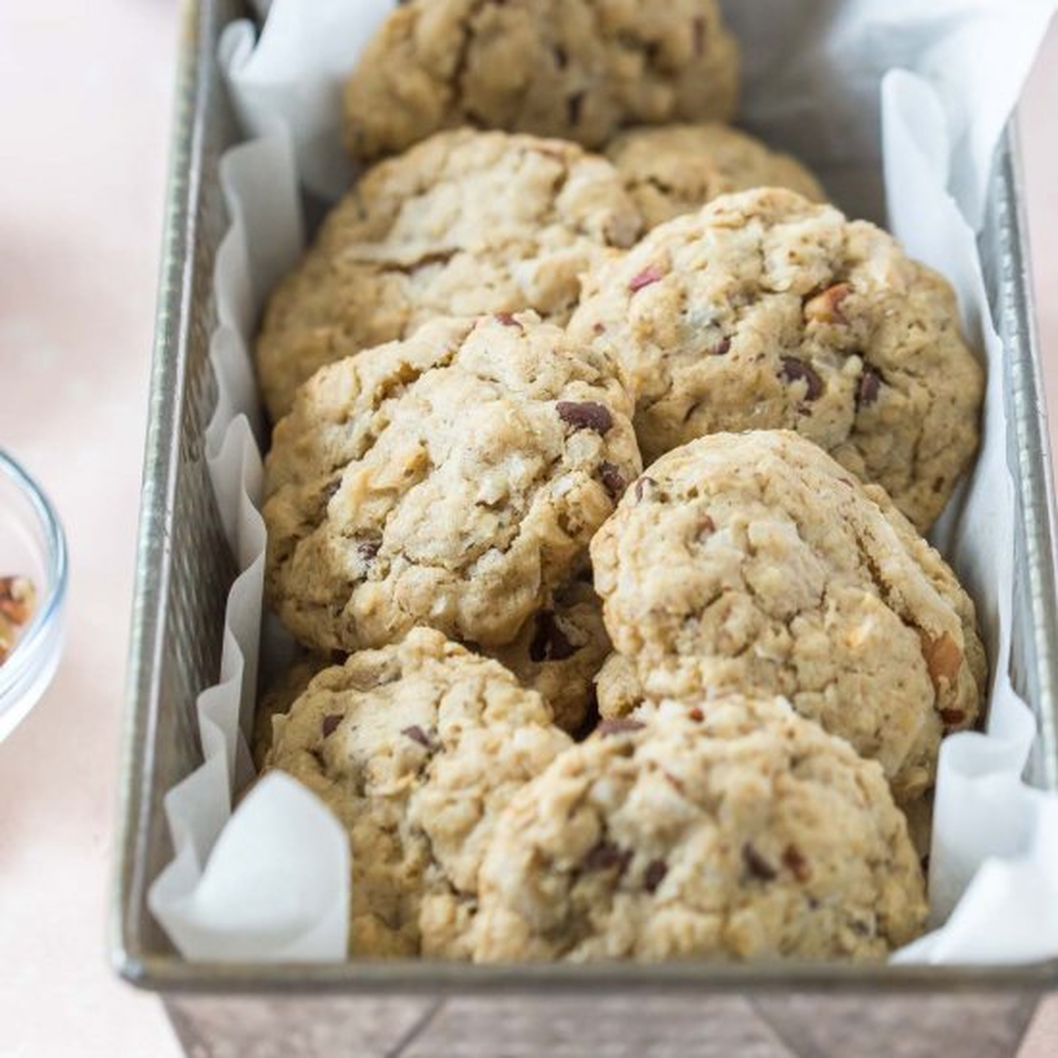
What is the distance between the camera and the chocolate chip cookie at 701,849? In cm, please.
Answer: Approx. 39.9 cm.
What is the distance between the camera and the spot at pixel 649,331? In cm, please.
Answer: Approx. 48.7 cm.
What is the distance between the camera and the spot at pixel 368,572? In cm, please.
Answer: Approx. 47.2 cm.
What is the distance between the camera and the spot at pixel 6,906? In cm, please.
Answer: Approx. 51.6 cm.
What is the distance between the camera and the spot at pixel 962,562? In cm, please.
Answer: Approx. 49.8 cm.
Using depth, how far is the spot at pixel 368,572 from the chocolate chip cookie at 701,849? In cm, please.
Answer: Approx. 9.8 cm.
